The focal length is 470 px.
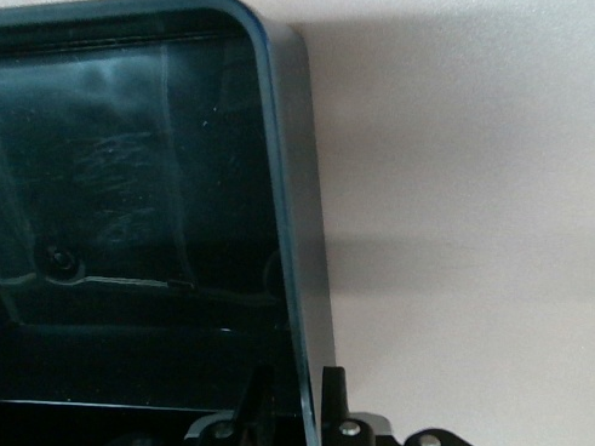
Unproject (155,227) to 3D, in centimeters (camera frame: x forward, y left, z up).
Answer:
(25.3, 7.4, -0.2)

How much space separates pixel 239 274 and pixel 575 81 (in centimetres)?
18.4

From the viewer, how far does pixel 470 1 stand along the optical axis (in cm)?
18.4

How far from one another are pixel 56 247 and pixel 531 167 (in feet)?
0.83

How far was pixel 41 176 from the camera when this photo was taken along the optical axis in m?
0.25

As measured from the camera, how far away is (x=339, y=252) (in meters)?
0.24

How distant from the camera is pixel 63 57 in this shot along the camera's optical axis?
223mm

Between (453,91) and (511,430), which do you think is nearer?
(453,91)

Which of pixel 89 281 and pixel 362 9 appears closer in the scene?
pixel 362 9

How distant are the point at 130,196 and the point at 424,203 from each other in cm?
14.9

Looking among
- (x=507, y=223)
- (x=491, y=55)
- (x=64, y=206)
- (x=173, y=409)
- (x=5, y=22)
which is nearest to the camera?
(x=5, y=22)

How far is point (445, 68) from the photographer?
196 mm

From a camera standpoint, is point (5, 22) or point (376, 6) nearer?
point (5, 22)

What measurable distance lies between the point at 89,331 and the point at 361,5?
0.786 feet

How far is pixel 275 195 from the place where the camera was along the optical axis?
0.430ft

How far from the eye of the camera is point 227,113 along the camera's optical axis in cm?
21.8

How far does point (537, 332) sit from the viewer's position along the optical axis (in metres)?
0.24

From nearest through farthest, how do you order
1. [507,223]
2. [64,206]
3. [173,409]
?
[507,223] → [64,206] → [173,409]

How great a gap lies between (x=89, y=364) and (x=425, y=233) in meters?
0.22

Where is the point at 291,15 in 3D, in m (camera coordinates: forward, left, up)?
(0.200, 0.002, 0.089)

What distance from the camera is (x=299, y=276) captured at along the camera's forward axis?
140 millimetres

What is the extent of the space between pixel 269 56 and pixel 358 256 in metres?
0.14

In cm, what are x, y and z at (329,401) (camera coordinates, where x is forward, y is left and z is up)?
(13.5, -0.9, -5.2)
